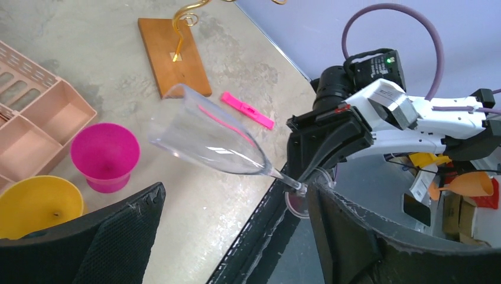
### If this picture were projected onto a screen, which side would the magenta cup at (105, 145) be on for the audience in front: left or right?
left

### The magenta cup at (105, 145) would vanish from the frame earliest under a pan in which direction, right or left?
right

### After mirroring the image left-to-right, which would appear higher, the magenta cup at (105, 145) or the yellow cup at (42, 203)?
the magenta cup

